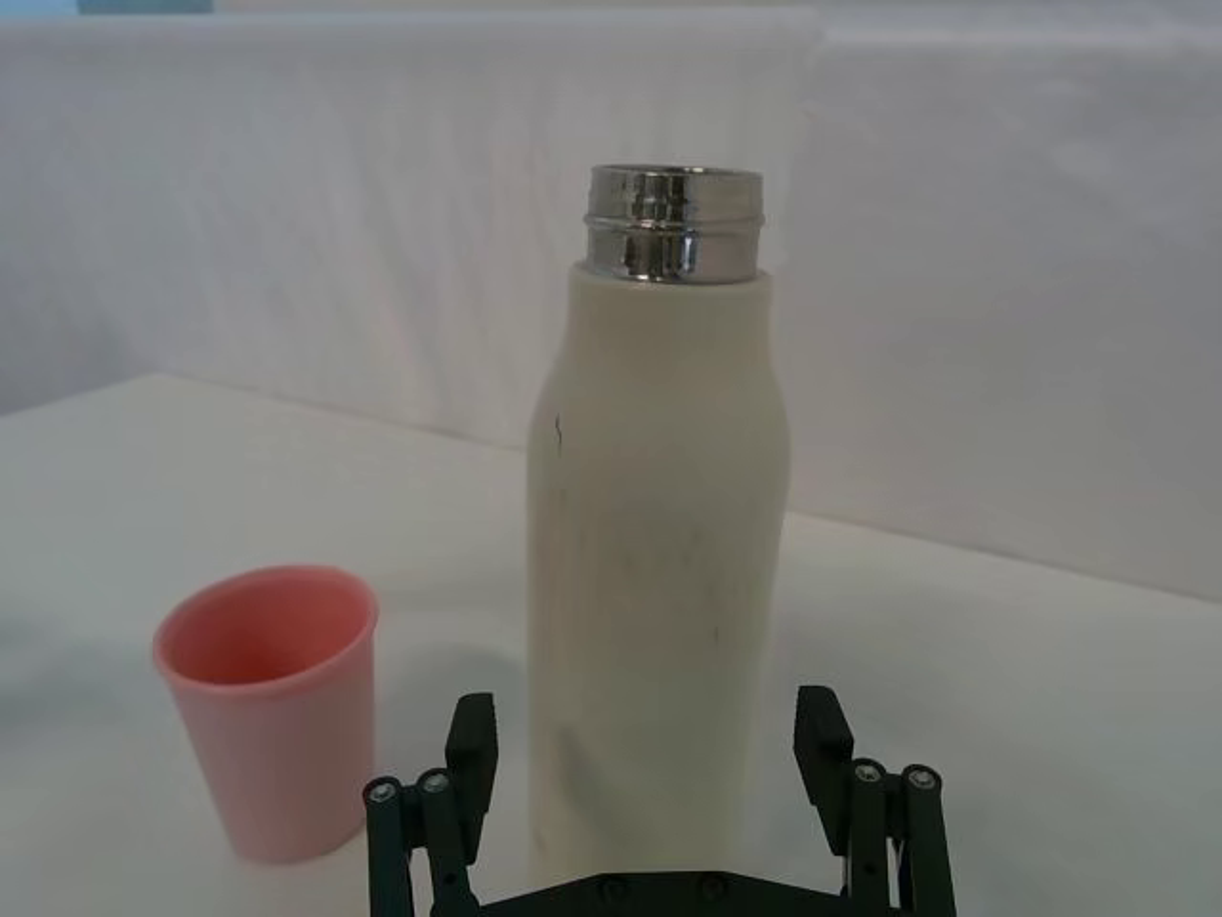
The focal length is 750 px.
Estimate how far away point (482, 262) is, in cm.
52.9
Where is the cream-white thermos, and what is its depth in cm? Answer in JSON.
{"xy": [653, 554], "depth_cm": 17.1}
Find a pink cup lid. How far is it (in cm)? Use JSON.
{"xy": [273, 709], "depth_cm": 22.0}
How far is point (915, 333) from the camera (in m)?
0.434
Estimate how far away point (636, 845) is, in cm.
20.7
